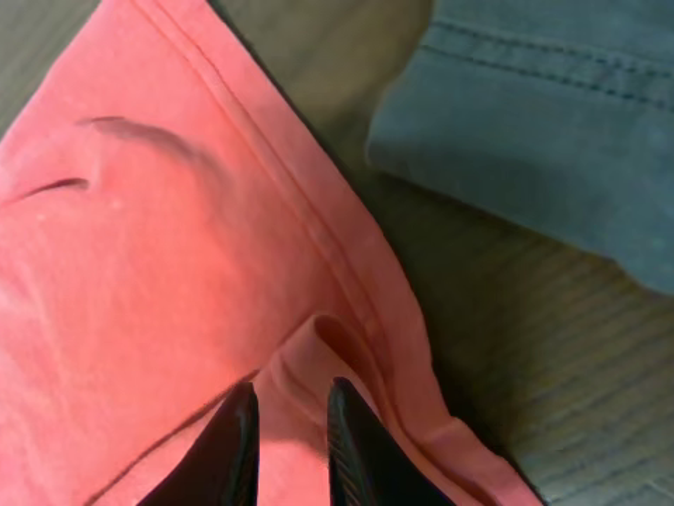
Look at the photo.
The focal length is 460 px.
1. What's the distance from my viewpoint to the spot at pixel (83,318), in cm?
~15.8 centimeters.
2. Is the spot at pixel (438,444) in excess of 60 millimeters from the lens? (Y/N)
Y.
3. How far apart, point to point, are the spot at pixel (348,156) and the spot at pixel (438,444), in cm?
~8.3 centimeters.
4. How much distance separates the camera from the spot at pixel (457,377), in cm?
~12.4 centimeters.
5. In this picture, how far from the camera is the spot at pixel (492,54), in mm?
~117 millimeters.
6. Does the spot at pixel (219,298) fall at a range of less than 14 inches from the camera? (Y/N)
Y.
